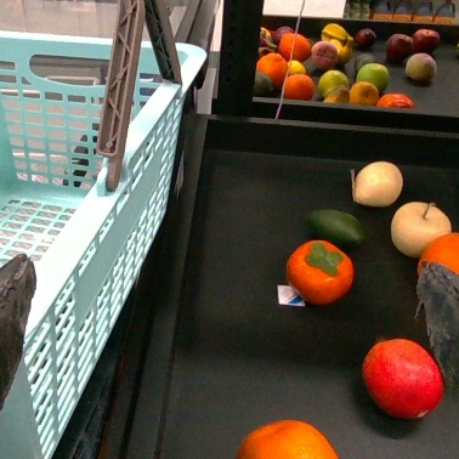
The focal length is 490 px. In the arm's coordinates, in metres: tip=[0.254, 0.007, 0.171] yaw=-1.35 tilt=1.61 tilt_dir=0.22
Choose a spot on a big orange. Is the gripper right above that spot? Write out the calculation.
Big orange: at (284, 440)
Where the gripper would land: below the image
Gap right in the image ≈ 0.088 m
Gap up in the image ≈ 0.177 m
Image right, in the arm's axes = (cos(yaw), sin(yaw)) = (cos(-1.35), sin(-1.35)) = (0.219, -0.976)
Image up, in the arm's axes = (-sin(yaw), cos(yaw)) = (0.976, 0.219)
Move = gap right × image right + gap up × image up = 0.088 × (0.219, -0.976) + 0.177 × (0.976, 0.219) = (0.192, -0.047) m
Goal = tip + move = (0.254, 0.007) + (0.192, -0.047) = (0.446, -0.040) m
Length of the move = √(0.192² + (-0.047)²) = 0.198 m
Lined up (within 0.02 m)? 0.198 ≥ 0.02, so no
